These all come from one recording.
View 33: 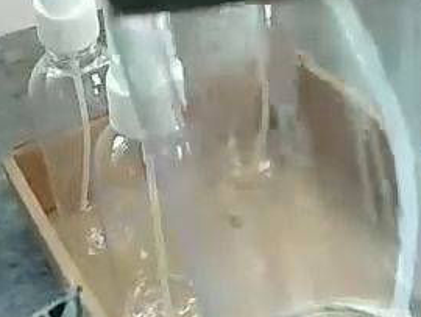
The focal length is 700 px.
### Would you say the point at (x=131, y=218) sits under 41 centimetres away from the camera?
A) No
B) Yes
B

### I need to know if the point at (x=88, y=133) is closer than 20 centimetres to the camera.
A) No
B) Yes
A

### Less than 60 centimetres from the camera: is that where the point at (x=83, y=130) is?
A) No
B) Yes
B

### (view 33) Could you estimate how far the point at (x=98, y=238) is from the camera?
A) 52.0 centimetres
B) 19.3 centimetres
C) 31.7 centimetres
C

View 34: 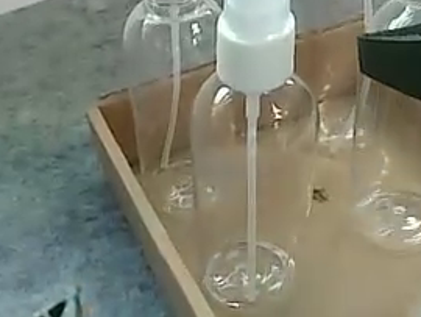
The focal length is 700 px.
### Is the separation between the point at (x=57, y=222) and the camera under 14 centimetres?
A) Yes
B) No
B

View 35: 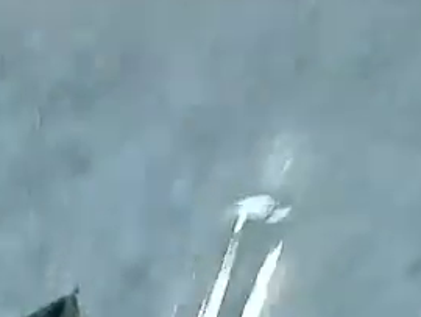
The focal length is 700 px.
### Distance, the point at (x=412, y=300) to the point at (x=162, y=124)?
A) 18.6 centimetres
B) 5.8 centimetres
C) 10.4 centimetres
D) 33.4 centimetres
C

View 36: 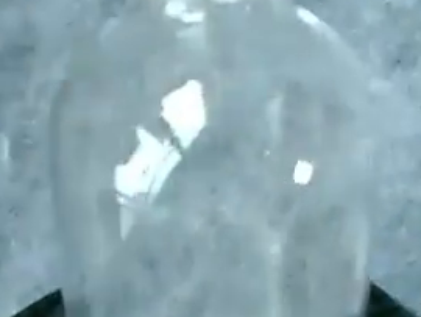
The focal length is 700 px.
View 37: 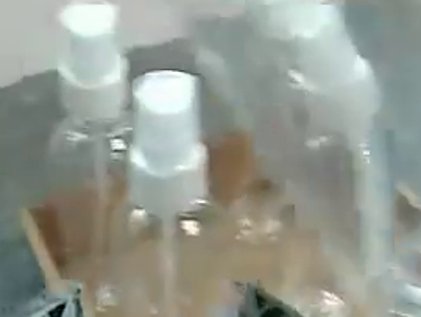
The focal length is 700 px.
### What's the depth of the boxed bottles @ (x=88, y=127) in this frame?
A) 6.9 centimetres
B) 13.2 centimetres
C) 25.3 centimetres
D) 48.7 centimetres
C

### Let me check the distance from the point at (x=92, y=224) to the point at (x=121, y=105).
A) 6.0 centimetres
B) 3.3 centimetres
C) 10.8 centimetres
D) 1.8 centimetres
A

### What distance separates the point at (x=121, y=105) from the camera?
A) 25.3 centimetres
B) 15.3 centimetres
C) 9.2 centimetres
A

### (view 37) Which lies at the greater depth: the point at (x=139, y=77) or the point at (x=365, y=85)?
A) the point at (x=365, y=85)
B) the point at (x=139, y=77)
B

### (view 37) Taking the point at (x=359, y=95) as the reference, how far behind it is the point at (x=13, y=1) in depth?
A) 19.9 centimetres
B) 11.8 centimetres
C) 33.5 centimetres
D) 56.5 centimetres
A

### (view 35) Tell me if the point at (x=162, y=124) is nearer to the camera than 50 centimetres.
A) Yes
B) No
A

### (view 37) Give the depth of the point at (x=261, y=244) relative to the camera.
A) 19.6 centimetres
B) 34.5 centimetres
B

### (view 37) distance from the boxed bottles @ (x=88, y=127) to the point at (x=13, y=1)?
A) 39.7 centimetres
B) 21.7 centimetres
B

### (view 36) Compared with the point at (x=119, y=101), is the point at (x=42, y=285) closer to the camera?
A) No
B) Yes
A

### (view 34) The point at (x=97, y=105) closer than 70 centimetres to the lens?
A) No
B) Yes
B

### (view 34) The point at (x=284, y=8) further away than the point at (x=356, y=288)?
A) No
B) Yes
A

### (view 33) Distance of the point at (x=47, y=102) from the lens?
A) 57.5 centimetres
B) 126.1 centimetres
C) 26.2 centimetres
C

